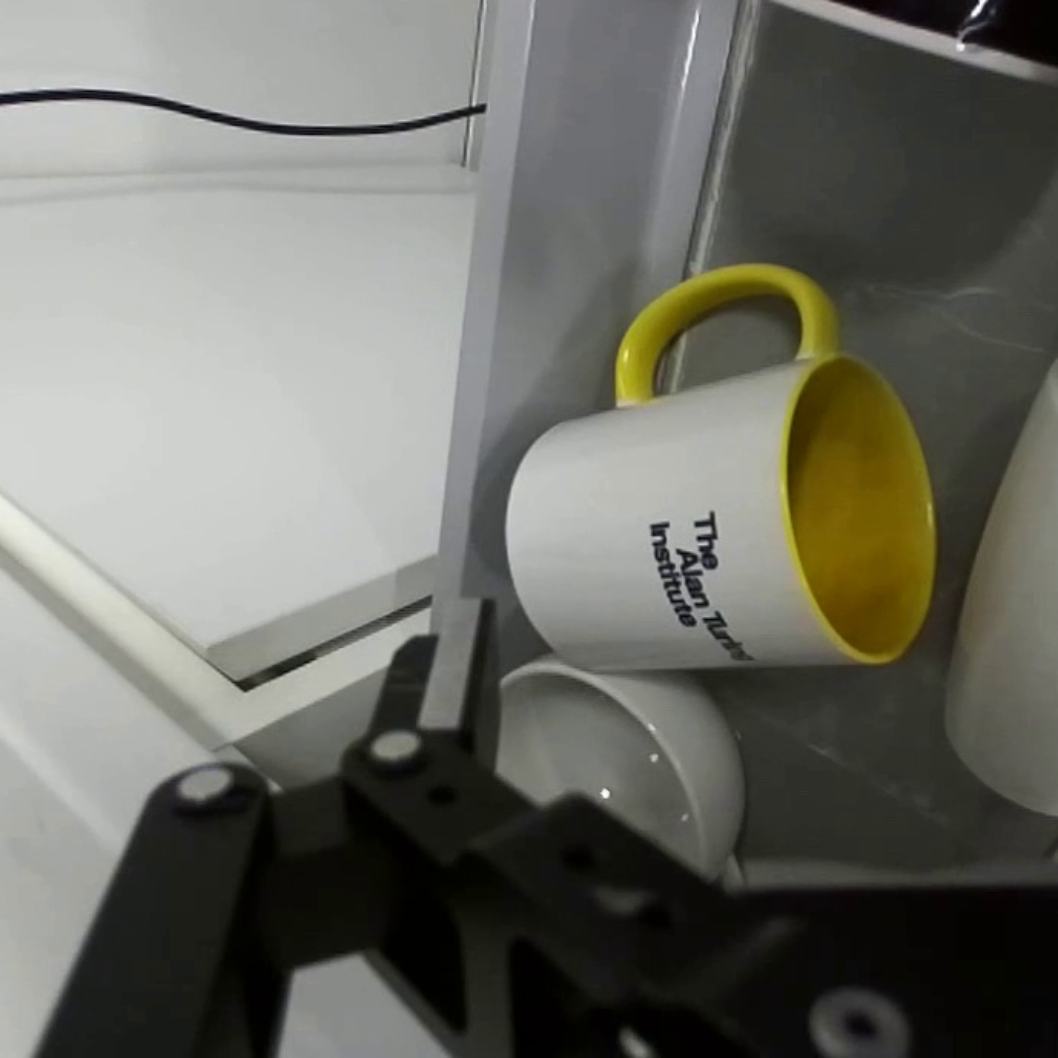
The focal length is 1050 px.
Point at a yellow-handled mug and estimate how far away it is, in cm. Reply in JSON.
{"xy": [720, 510], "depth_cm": 25.7}
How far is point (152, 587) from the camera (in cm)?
35.5
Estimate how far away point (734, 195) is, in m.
0.320
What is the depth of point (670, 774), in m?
0.366
